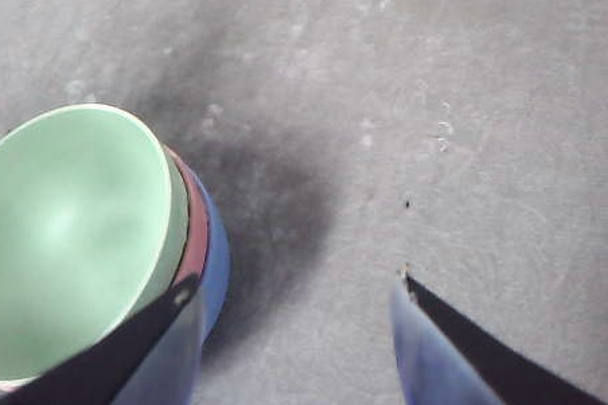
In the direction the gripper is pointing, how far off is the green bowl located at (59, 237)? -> 212 mm forward.
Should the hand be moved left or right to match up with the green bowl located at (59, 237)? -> It's left for the green bowl located at (59, 237).
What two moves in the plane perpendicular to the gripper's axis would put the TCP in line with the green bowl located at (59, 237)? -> The gripper should go 143 mm left and 97 mm down.
